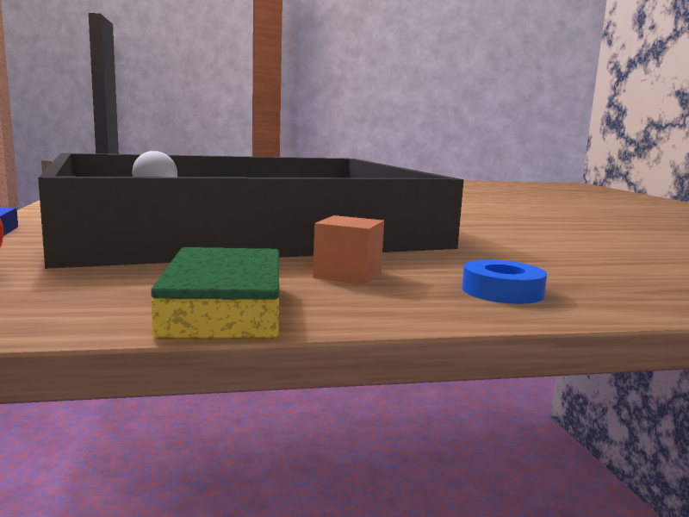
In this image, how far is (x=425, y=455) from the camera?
57.22 inches

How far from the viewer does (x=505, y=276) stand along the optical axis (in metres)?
0.449

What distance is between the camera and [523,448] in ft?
4.936

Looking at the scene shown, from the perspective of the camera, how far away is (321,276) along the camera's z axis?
19.23 inches

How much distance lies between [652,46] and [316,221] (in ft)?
3.553

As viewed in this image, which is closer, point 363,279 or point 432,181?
point 363,279

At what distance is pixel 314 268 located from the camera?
1.605 feet

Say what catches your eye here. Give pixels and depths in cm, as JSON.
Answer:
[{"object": "sponge", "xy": [218, 295], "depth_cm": 34.0}, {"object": "cube", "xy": [348, 249], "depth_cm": 47.6}]

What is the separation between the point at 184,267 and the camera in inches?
15.16

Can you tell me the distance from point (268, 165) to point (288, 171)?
3.1 cm

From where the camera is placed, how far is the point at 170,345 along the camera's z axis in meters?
0.336

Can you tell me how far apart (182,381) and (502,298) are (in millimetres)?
242

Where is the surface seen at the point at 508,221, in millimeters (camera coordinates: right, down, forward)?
(236, -54, 840)

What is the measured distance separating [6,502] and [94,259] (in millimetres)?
1002

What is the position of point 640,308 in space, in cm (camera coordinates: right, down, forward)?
(22.5, 3.8, 44.6)

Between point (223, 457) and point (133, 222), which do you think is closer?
point (133, 222)

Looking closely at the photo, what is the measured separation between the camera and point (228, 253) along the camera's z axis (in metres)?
0.429

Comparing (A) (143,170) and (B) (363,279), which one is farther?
(A) (143,170)
